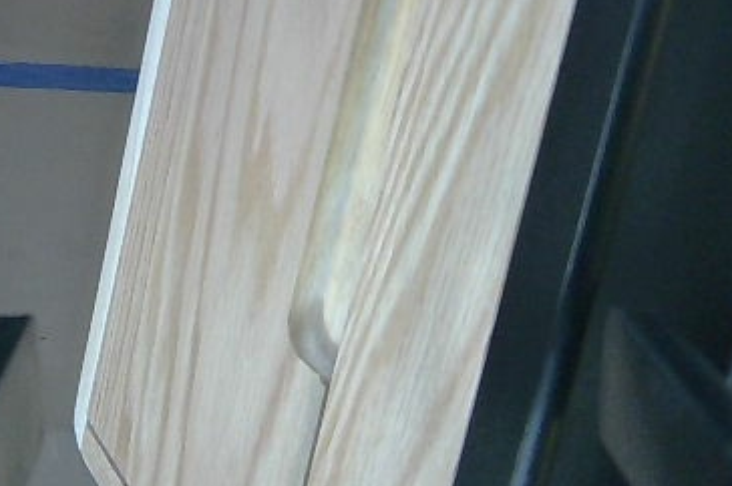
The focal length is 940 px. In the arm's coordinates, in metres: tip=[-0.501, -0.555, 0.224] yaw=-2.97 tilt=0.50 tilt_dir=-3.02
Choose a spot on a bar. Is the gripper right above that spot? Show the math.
Bar: pixel (618, 139)
Where the gripper would land: (10, 99)
Error right in the image ≈ 0.029 m
Error up in the image ≈ 0.039 m (measured in the arm's xy plane; from this camera angle, the point appears below the landing spot)
Image right, in the arm's axes = (cos(yaw), sin(yaw)) = (cos(-2.97), sin(-2.97)) = (-0.985, -0.171)
Image up, in the arm's axes = (-sin(yaw), cos(yaw)) = (0.171, -0.985)
Move = error right · image right + error up · image up = 0.029 · (-0.985, -0.171) + 0.039 · (0.171, -0.985) = (-0.022, -0.043) m
Goal = tip + move = (-0.501, -0.555) + (-0.022, -0.043) = (-0.523, -0.598) m
Distance to move = √((-0.022)² + (-0.043)²) = 0.048 m
Lined up (within 0.02 m)? 0.048 ≥ 0.02, so no
